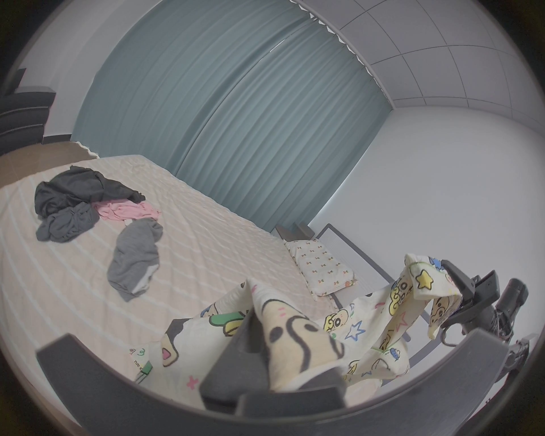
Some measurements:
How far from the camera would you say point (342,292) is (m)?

1.049

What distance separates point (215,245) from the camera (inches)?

28.9

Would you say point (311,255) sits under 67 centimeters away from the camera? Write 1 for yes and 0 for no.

0

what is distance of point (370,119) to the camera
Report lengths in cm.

148.8

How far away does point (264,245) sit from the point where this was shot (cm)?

113.9

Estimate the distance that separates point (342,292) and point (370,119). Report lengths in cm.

210.3

